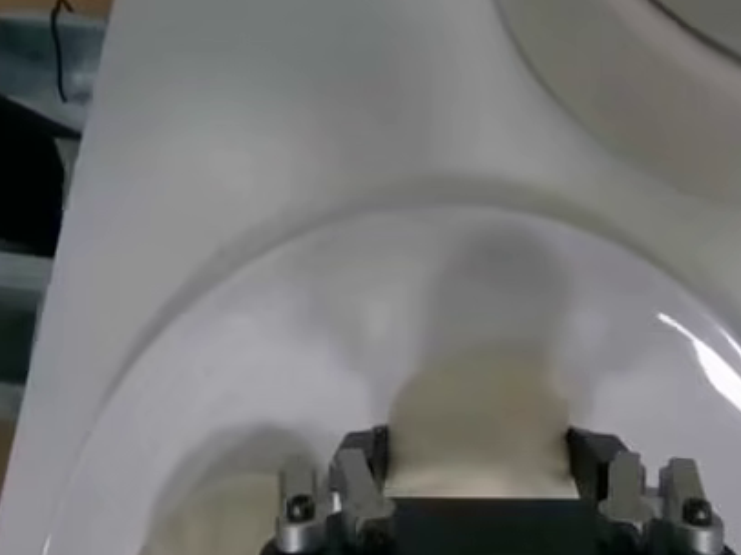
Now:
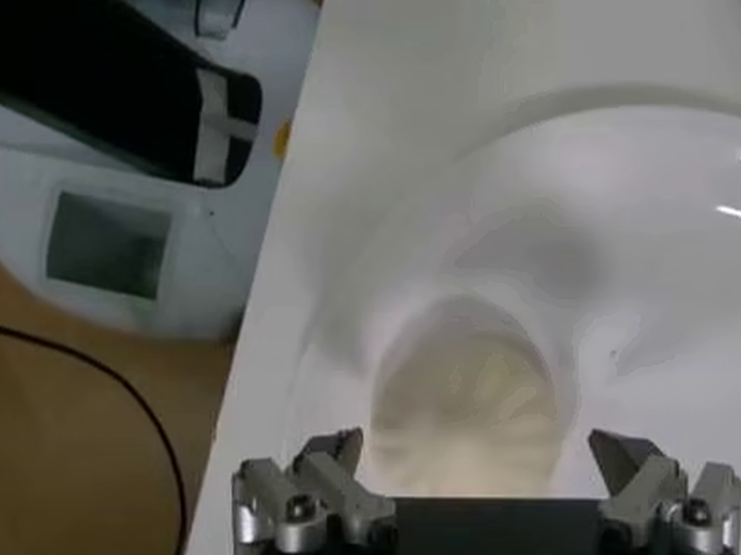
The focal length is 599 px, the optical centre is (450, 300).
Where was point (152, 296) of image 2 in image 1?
[22, 380]
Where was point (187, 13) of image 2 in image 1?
[50, 75]
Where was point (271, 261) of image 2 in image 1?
[42, 407]
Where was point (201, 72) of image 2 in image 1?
[61, 141]
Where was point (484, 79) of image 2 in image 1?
[274, 184]
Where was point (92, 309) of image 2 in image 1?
out of view
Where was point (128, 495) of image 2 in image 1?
out of view
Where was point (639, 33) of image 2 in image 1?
[437, 124]
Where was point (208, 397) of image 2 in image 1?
hidden
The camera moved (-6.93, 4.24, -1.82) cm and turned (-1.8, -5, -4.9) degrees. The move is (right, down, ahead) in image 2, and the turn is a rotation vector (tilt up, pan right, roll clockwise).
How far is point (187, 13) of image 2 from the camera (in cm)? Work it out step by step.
In image 1: (50, 75)
Lens distortion: small
Corrected for the turn = (50, 75) rotated by (1.8, 5, 4.9) degrees = (137, 35)
Disparity in x = 137 − 187 = -50 px
Pixels from centre = 137 − 450 = -313 px
Depth = (focal length × move right − pixels from centre × move ahead) ÷ disparity = (599 × (-6.93) − (-313) × (-1.82)) ÷ (-50) = (-4151.07 − 569.66) ÷ (-50) = -4720.73 ÷ (-50) = 94.4 cm
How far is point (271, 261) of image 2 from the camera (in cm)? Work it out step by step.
In image 1: (42, 407)
Lens distortion: small
Corrected for the turn = (42, 407) rotated by (1.8, 5, 4.9) degrees = (110, 352)
Disparity in x = 110 − 271 = -161 px
Pixels from centre = 110 − 450 = -340 px
Depth = (focal length × move right − pixels from centre × move ahead) ÷ disparity = (599 × (-6.93) − (-340) × (-1.82)) ÷ (-161) = (-4151.07 − 618.8) ÷ (-161) = -4769.87 ÷ (-161) = 29.6 cm
